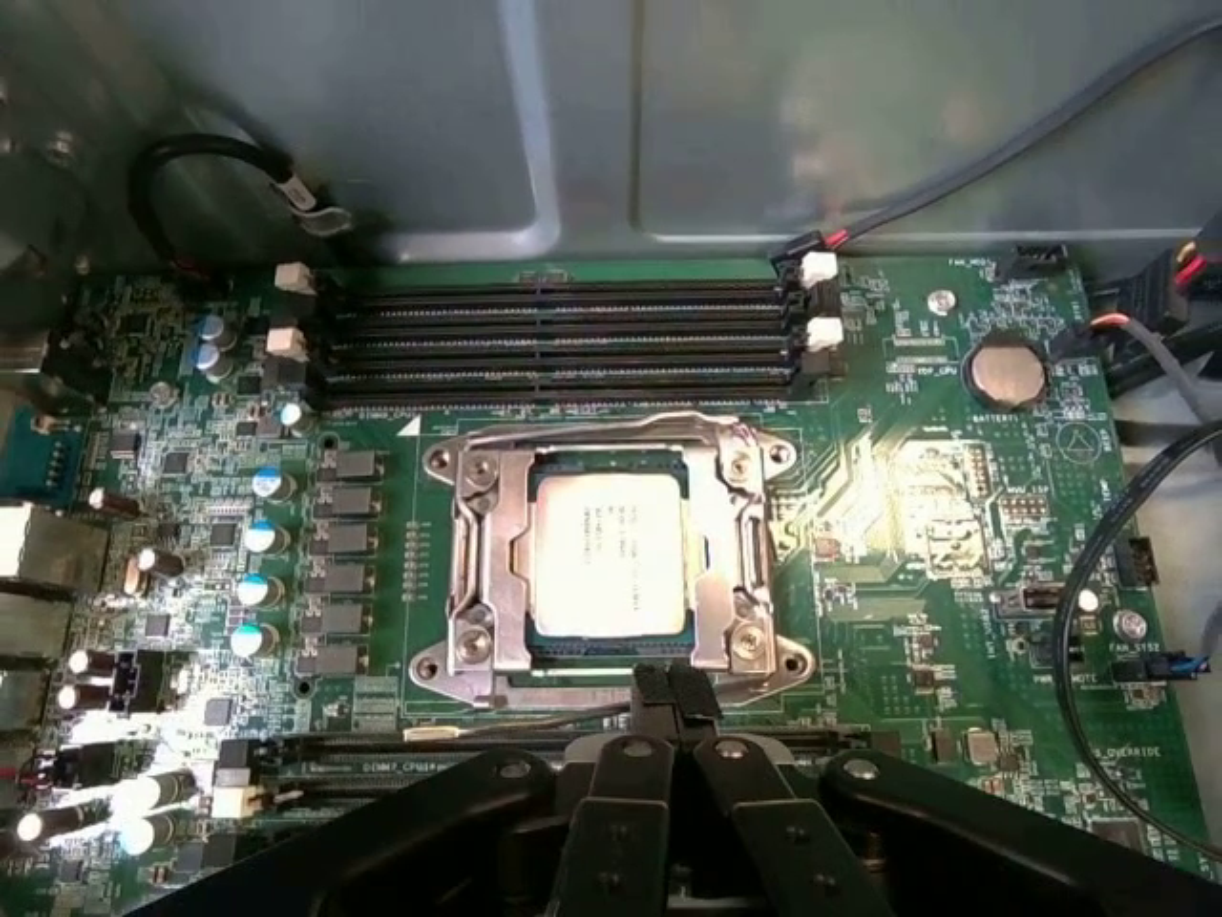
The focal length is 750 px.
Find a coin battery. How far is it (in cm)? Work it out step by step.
Position in the image: (1005, 373)
Endpoints: (976, 346), (1041, 400)
Apparent size = √((1041 − 976)² + (400 − 346)²) = 85 px
Actual size ≈ 2.3 cm
Distance from the camera = focal length × actual size ÷ apparent size = 750 × 2.3 ÷ 85 = 20.3 cm
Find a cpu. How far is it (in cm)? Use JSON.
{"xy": [611, 554], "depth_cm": 19.7}
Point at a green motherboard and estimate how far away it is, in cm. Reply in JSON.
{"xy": [917, 497], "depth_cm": 20.8}
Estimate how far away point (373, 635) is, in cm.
19.9
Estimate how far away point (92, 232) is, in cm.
21.4
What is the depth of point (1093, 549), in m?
0.17
